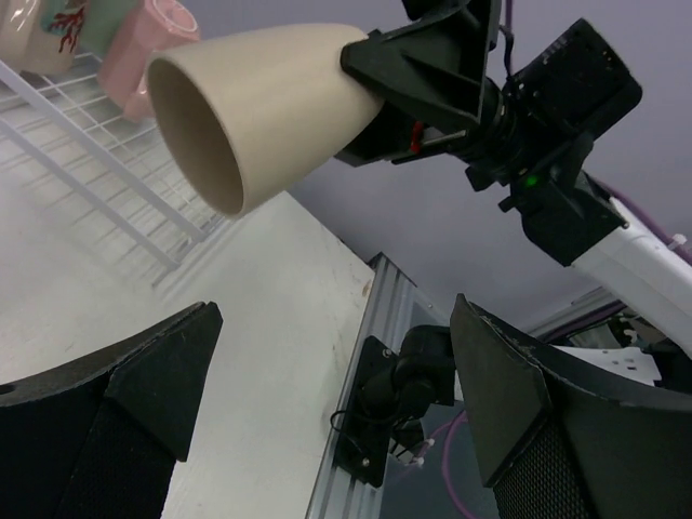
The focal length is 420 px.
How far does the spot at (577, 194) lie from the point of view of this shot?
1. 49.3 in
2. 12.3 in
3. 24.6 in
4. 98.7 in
2.
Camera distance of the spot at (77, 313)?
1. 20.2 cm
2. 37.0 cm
2.
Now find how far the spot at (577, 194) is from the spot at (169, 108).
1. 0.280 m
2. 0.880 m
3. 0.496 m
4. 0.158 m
1.
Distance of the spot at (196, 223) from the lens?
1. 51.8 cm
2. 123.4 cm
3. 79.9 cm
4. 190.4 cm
1.
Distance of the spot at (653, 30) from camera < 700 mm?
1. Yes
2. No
1.
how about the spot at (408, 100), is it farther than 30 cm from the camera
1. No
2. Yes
1.
